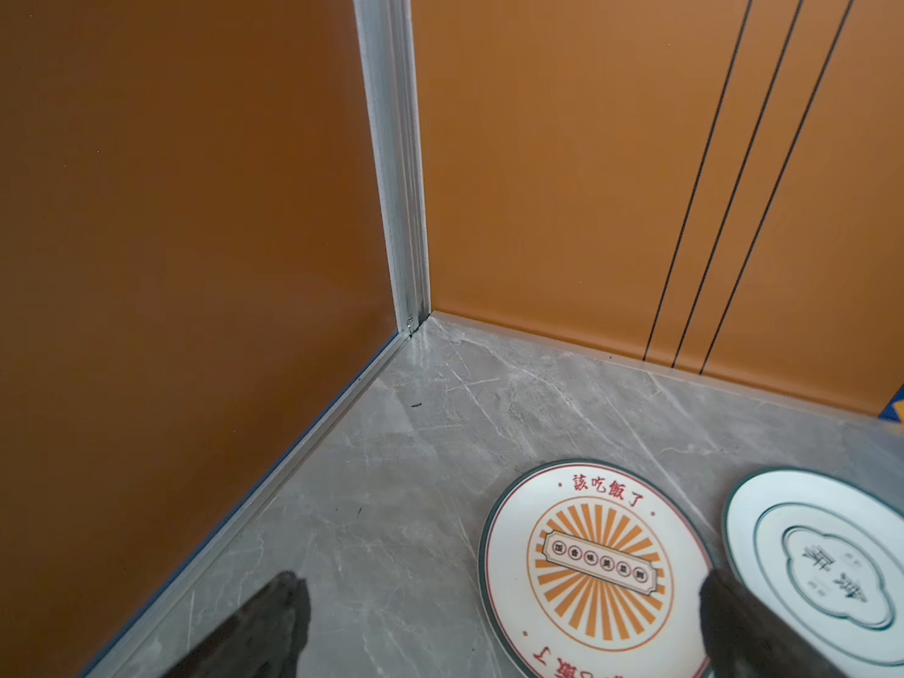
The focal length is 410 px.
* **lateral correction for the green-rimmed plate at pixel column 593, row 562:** right
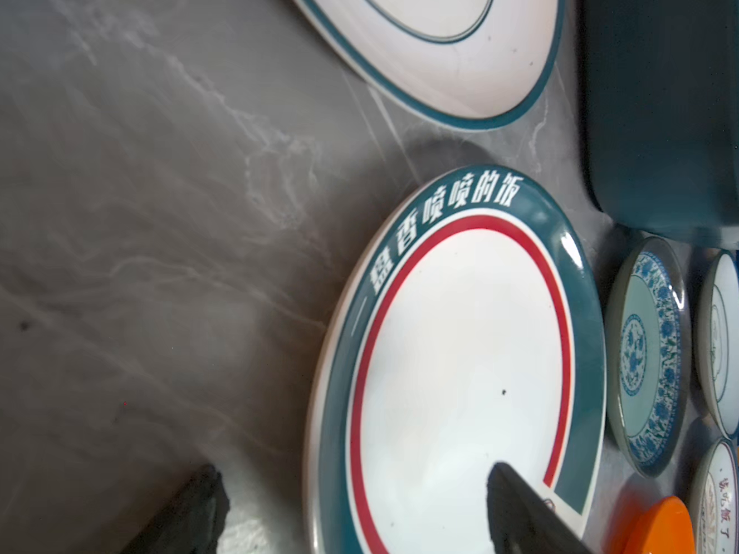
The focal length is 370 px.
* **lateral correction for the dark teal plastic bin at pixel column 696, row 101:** right
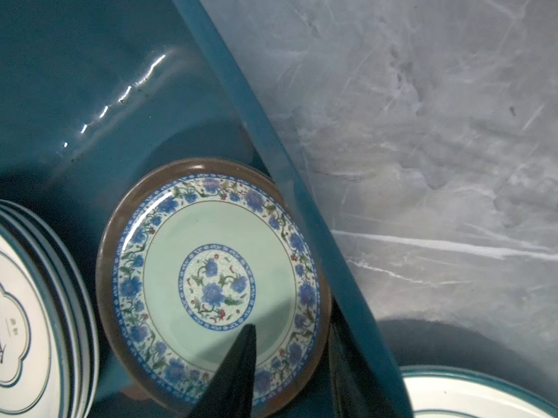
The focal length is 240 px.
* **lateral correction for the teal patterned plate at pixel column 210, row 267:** left
